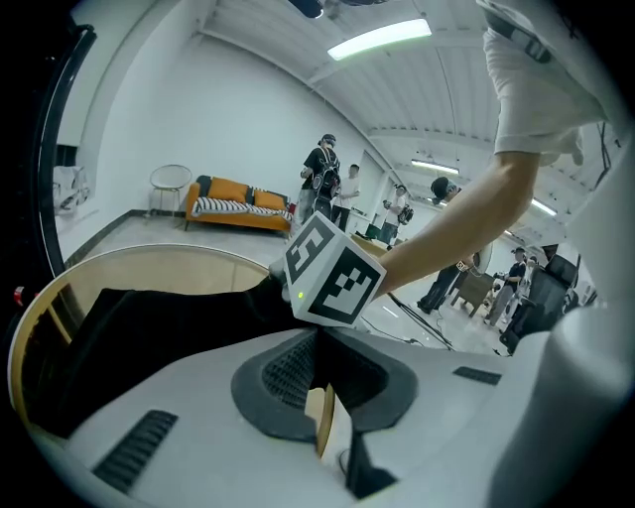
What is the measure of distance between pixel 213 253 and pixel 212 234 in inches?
58.79

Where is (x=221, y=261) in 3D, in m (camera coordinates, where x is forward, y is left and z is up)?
(0.420, 0.302, -0.030)

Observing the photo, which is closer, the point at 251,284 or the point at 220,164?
the point at 251,284

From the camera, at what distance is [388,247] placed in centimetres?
190.5

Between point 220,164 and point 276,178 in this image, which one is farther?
point 276,178

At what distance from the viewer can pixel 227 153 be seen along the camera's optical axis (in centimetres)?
177.1

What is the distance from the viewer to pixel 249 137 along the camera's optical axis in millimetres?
1848

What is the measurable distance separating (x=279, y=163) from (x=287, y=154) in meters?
0.223

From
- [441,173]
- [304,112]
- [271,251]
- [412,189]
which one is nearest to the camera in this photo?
[271,251]

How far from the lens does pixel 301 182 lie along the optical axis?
273.0 centimetres

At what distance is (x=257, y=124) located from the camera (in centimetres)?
181.3

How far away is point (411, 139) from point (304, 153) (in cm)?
226.9

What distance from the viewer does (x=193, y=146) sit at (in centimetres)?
143.4

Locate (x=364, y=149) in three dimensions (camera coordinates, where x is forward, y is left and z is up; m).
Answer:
(3.381, -1.202, 2.688)

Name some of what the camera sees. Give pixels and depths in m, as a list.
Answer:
- orange sofa (238, 203): 1.794 m

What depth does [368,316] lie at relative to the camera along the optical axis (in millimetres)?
1164

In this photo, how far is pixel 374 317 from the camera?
115.7cm

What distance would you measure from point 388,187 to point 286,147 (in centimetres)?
395.7
